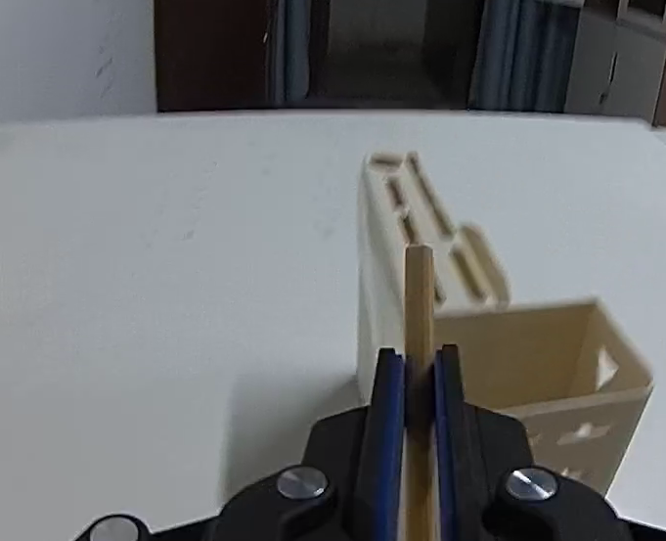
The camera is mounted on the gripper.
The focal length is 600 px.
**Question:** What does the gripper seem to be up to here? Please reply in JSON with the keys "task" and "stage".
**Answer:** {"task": "moving a slim wooden stick at a cream-coloured holder, probably to put it in", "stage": "stick gripped, not yet released"}

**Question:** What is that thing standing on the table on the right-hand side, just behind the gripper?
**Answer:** It's a cream-coloured holder with slots along its top and an open bin with cut-out shapes in its side.

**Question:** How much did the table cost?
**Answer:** I can't tell what the table cost, since a photo like this doesn't show its price.

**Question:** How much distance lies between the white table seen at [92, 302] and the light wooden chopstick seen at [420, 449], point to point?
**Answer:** Approximately 1.5 ft.

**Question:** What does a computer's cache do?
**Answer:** It keeps frequently used data close at hand so the computer can get to it faster.

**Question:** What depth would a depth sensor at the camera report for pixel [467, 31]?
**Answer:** Approximately 9.9 ft.

